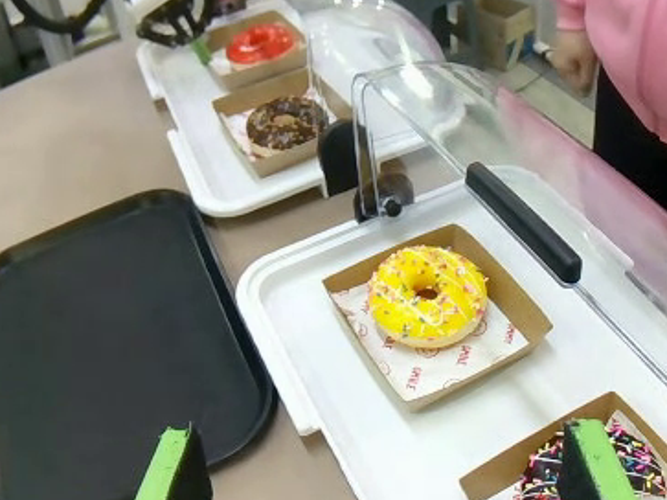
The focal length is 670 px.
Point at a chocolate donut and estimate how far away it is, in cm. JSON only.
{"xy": [287, 122], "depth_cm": 71.8}
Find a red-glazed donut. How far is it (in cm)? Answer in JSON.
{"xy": [267, 41], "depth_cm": 85.1}
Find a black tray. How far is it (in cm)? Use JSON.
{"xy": [107, 335], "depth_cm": 54.5}
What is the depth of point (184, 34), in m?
0.838
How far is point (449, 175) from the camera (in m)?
0.681
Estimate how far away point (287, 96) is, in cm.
79.3
